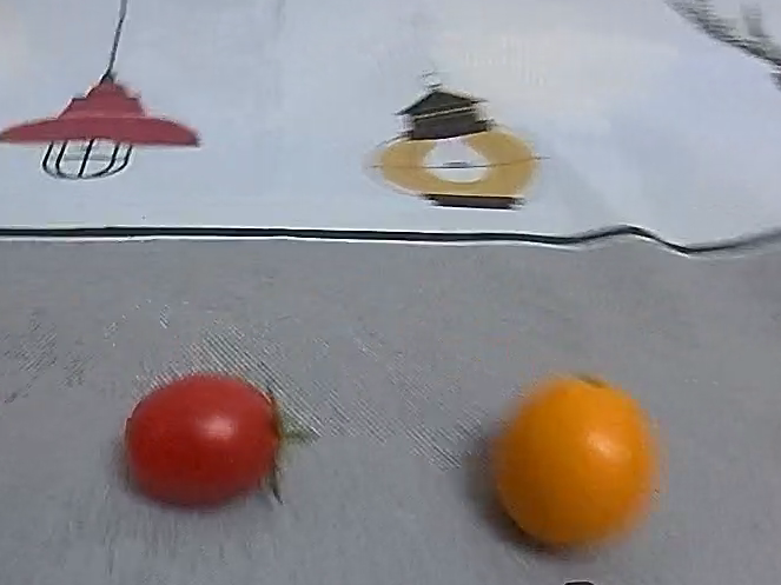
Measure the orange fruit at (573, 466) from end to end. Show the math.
Physical size ≈ 3.8 cm
Edges: (564, 377), (582, 549)
Size in pixels = sqrt((582 - 564)^2 + (549 - 377)^2) = 173 px
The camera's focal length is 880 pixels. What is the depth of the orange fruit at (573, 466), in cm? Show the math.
Depth = focal length * physical size / size in pixels = 880 * 3.8 / 173 = 19.3 cm
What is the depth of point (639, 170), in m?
0.309
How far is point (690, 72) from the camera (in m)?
0.362
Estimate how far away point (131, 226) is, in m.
0.280
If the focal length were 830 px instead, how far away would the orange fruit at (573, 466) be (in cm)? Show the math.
Depth = focal length * physical size / size in pixels = 830 * 3.8 / 173 = 18.2 cm
